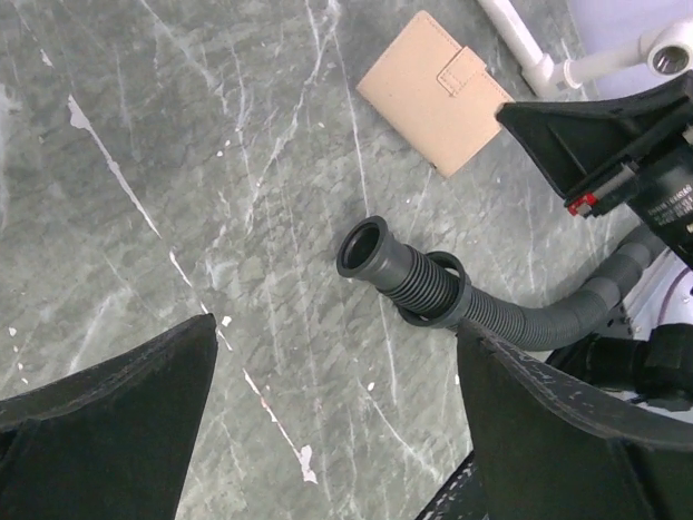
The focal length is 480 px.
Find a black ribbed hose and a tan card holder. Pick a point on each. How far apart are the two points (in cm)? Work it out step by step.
Black ribbed hose: pixel (419, 278), depth ≈ 38.6 cm
Tan card holder: pixel (429, 88), depth ≈ 36.7 cm
Difference in the image plane ≈ 14.6 cm
Depth difference = 38.6 − 36.7 = 1.9 cm
Distance = √(difference in the image plane² + depth difference²) = √(14.6² + 1.9²) = 14.7 cm
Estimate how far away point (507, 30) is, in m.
0.520
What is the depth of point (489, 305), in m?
0.438
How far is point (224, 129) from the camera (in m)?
0.354
